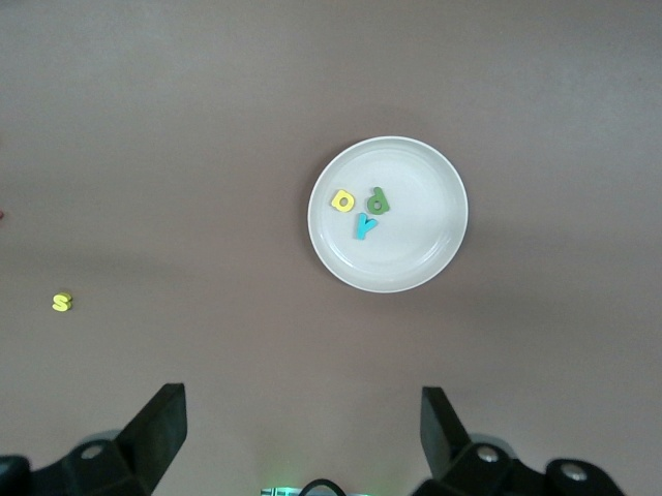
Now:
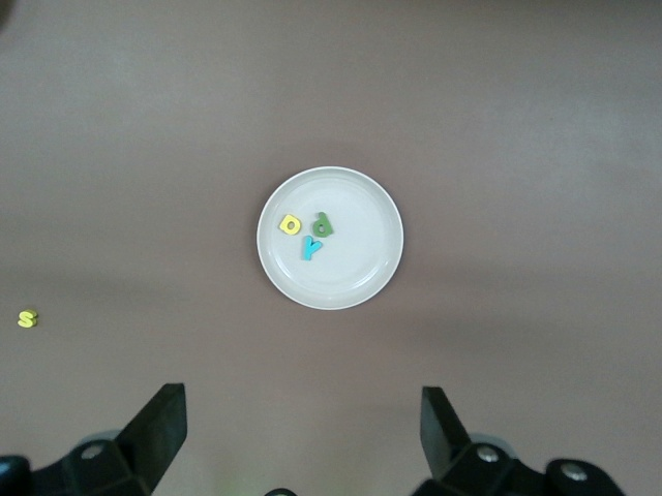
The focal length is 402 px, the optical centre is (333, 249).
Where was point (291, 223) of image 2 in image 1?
[344, 199]
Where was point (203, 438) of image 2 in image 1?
[246, 423]
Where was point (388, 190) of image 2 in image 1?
[451, 162]
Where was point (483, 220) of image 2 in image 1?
[554, 195]
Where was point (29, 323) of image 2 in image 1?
[64, 307]
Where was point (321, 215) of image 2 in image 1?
[377, 190]
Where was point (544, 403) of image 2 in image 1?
[604, 388]
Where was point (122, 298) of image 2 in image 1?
[160, 280]
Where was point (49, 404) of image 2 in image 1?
[88, 388]
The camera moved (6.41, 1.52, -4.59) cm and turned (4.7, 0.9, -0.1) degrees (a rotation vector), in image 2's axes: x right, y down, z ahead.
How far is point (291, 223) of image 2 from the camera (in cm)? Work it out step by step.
In image 1: (344, 199)
Lens distortion: small
Corrected for the turn = (344, 199) rotated by (-4.7, -0.9, 0.1) degrees = (338, 232)
Parallax in x = 338 − 291 = 47 px
Pixels from centre = 338 − 333 = 5 px
Depth = (focal length × move right − pixels from centre × move ahead) ÷ parallax = (402 × 6.41 − 5 × (-4.59)) ÷ 47 = (2576.82 − (-22.95)) ÷ 47 = 2599.77 ÷ 47 = 55.3 cm
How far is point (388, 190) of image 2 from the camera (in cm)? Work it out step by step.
In image 1: (451, 162)
Lens distortion: small
Corrected for the turn = (451, 162) rotated by (-4.7, -0.9, 0.1) degrees = (443, 196)
Parallax in x = 443 − 388 = 55 px
Pixels from centre = 443 − 333 = 110 px
Depth = (focal length × move right − pixels from centre × move ahead) ÷ parallax = (402 × 6.41 − 110 × (-4.59)) ÷ 55 = (2576.82 − (-504.9)) ÷ 55 = 3081.72 ÷ 55 = 56.0 cm
